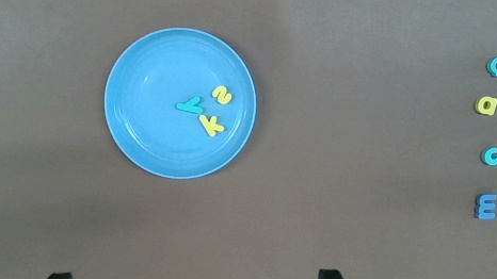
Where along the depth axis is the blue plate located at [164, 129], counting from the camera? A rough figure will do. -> 56cm
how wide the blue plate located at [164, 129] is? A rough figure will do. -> 20cm
